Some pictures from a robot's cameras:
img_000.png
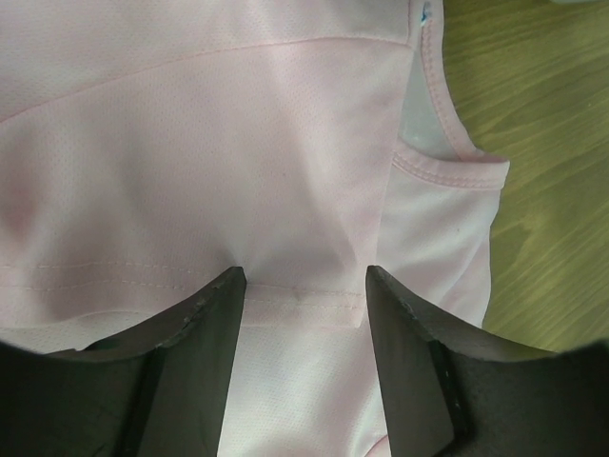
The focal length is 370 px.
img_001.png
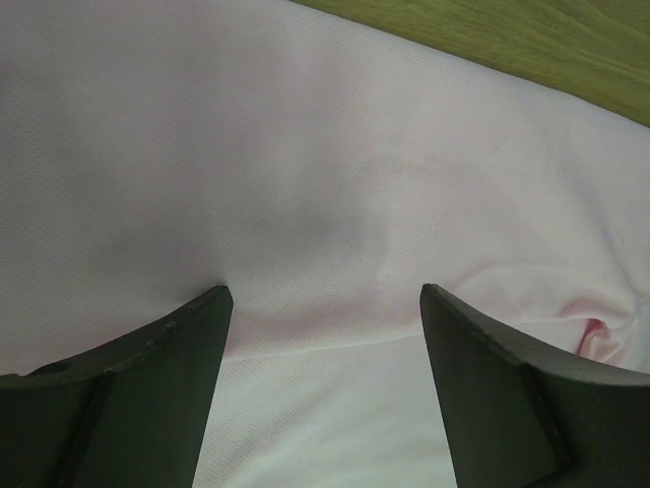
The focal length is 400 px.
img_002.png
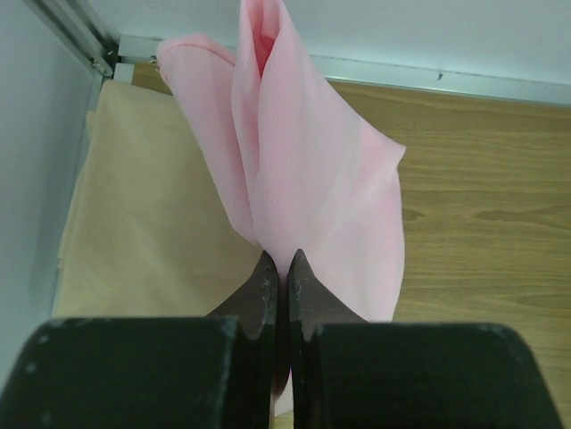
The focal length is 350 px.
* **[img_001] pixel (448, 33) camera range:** 6 inches
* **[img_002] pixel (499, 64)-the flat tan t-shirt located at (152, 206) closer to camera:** the flat tan t-shirt located at (152, 206)
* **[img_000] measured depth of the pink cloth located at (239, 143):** 6 inches
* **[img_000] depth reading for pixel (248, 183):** 6 inches
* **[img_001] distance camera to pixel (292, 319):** 7 inches
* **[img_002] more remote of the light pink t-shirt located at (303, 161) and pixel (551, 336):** pixel (551, 336)
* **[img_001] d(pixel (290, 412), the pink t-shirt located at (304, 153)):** 5 inches
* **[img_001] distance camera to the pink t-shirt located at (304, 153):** 6 inches
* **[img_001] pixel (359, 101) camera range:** 6 inches
